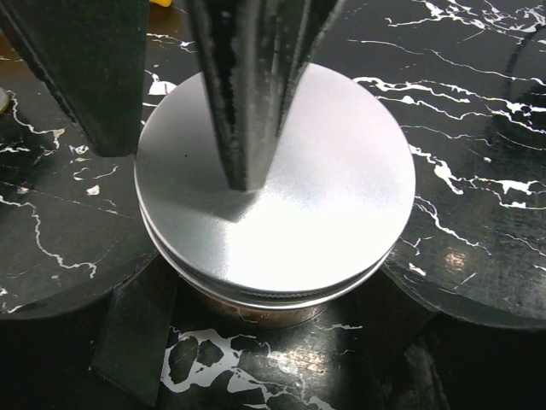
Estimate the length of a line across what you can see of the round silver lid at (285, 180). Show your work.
Actual size: about 7.9 cm
Edge pixels: (138, 193), (414, 169)
Apparent size = sqrt((414 - 138)^2 + (193 - 169)^2) = 277 px
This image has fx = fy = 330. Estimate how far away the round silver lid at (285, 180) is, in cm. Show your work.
Depth = focal length * actual size / apparent size = 330 * 7.9 / 277 = 9.4 cm
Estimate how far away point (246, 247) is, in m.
0.086
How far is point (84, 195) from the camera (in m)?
0.170
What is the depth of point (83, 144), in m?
0.186
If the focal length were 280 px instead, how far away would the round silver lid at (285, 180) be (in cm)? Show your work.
Depth = focal length * actual size / apparent size = 280 * 7.9 / 277 = 8.0 cm
